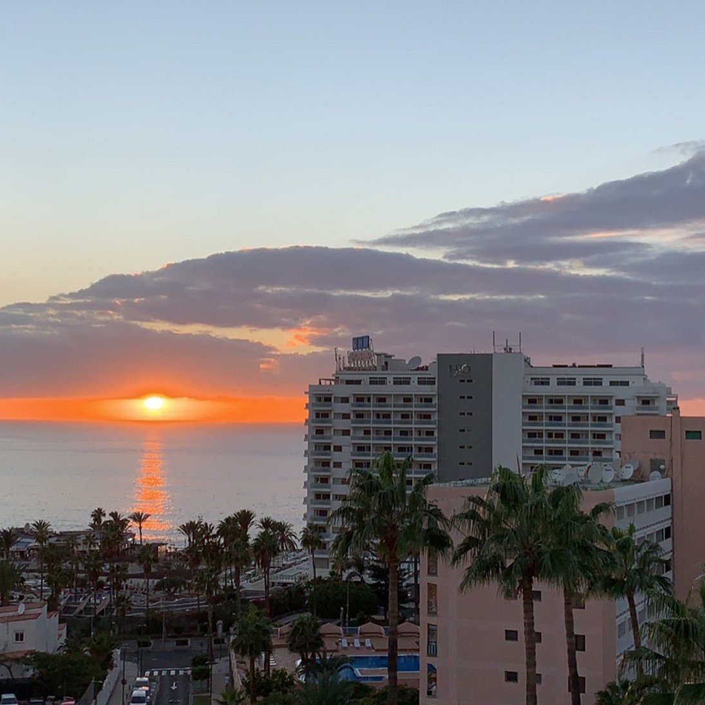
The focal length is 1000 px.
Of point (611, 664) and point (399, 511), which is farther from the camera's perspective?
point (611, 664)

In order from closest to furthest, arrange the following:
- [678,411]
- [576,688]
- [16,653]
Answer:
[576,688]
[678,411]
[16,653]

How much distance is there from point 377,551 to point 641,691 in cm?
1274

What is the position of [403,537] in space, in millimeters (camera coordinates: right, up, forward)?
(1850, -6719, 36120)

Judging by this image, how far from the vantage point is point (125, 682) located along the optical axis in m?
74.9

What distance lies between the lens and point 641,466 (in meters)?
59.6

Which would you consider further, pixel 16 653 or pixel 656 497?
pixel 16 653

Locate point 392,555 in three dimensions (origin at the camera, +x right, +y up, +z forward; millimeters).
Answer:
(1475, -7449, 36611)

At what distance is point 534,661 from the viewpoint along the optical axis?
34.5 meters

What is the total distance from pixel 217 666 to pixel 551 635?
41221 mm

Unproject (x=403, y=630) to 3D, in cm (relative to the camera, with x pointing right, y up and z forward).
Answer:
(408, -2226, 7958)

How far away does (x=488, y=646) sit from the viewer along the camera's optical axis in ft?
154

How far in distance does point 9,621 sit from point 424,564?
41.4 metres

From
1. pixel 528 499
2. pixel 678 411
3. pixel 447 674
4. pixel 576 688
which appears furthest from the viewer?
pixel 678 411

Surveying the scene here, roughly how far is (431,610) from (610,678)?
8.82 meters

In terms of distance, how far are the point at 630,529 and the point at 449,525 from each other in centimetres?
797

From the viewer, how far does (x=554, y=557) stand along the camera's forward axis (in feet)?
103

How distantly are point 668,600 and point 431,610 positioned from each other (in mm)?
27627

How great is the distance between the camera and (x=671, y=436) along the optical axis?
59153 mm

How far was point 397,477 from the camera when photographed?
124 ft

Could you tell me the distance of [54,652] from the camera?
259ft

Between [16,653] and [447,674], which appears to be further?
[16,653]

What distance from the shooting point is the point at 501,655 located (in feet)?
153
